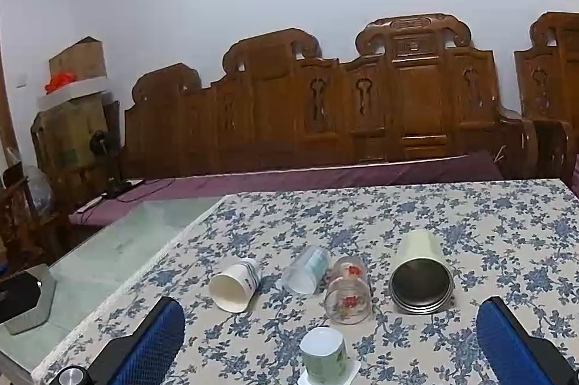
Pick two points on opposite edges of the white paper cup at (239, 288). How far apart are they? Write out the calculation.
Actual size ≈ 7.0 cm
Edges: (225, 267), (250, 304)
Size in the image = √((250 − 225)² + (304 − 267)²) = 45 px
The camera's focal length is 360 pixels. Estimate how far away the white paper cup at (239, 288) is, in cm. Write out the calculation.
Depth = focal length × actual size ÷ size in the image = 360 × 7.0 ÷ 45 = 56.0 cm
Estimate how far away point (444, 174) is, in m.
1.321
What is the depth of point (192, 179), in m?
1.795
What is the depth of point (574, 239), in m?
0.575
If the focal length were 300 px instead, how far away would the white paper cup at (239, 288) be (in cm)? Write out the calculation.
Depth = focal length × actual size ÷ size in the image = 300 × 7.0 ÷ 45 = 46.7 cm
